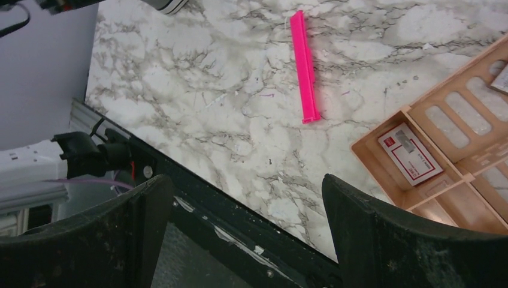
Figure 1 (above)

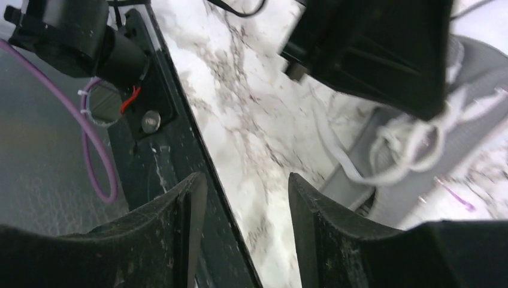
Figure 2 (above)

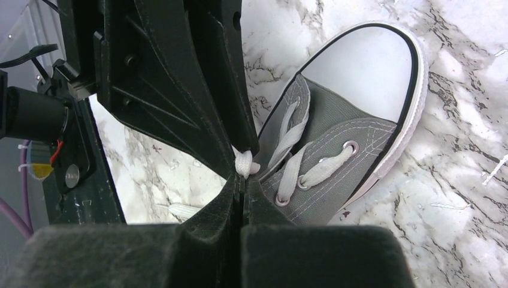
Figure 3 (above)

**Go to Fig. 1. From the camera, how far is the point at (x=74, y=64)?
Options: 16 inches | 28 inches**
28 inches

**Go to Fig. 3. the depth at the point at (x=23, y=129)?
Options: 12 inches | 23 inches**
12 inches

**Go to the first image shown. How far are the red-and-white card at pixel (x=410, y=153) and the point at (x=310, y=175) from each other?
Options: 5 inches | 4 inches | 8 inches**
5 inches

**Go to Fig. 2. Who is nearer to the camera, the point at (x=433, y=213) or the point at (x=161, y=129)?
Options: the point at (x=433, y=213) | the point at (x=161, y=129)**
the point at (x=433, y=213)

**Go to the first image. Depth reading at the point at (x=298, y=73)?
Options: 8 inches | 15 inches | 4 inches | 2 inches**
15 inches

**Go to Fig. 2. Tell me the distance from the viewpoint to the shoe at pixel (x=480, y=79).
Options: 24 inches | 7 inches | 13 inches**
7 inches

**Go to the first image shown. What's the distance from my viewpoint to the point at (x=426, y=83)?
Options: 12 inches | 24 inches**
12 inches

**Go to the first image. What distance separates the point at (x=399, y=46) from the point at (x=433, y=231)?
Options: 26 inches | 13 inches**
13 inches

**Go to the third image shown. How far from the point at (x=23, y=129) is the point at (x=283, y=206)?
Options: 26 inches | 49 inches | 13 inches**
13 inches

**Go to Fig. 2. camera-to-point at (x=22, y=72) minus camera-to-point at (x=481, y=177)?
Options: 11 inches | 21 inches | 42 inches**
11 inches

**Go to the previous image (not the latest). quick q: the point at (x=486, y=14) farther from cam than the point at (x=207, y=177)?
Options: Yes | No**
No

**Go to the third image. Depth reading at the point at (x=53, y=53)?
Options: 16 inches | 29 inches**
16 inches

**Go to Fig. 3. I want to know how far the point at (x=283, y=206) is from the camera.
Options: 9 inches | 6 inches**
6 inches

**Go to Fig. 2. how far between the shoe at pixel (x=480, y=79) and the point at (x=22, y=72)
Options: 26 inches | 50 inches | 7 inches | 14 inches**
26 inches

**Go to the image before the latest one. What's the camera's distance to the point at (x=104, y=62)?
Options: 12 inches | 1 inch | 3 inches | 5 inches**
12 inches

